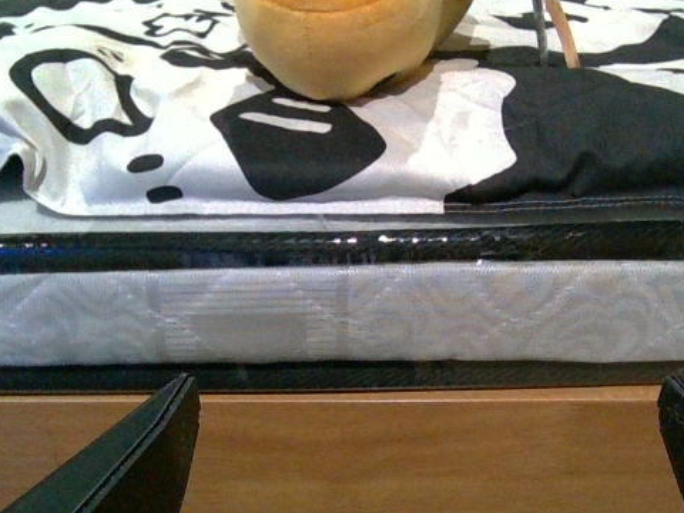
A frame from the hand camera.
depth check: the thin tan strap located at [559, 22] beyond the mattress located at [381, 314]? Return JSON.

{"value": true}

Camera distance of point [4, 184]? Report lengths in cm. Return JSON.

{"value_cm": 27.3}

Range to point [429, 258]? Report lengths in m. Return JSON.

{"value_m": 0.246}

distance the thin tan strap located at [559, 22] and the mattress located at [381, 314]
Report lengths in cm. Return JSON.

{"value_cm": 21.2}

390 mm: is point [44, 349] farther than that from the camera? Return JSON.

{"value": false}

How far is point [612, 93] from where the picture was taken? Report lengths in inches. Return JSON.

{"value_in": 10.4}

